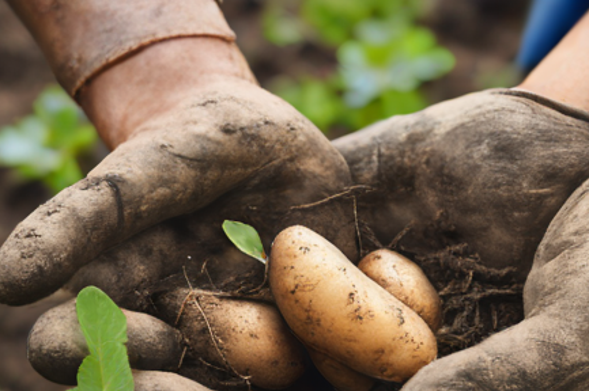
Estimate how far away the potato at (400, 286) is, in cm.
75.8
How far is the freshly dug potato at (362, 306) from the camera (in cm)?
72.6
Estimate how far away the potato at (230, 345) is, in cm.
73.5
